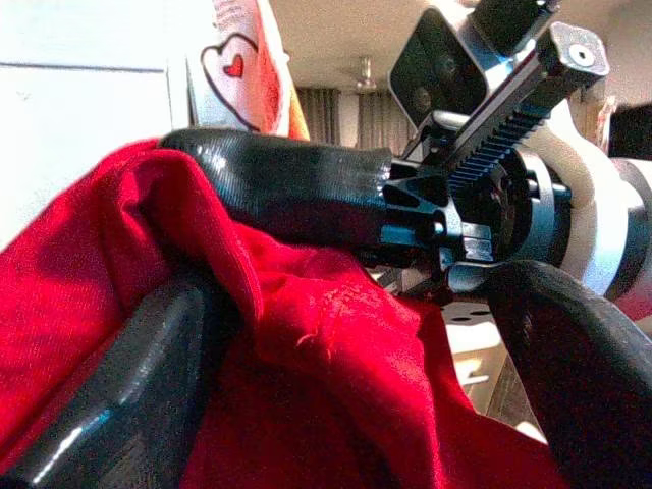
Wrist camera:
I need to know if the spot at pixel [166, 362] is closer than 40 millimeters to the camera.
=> No.
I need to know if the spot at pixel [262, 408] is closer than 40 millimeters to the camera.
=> No.
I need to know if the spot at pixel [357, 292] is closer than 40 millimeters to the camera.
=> No.
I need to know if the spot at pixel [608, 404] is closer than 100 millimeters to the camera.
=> Yes.
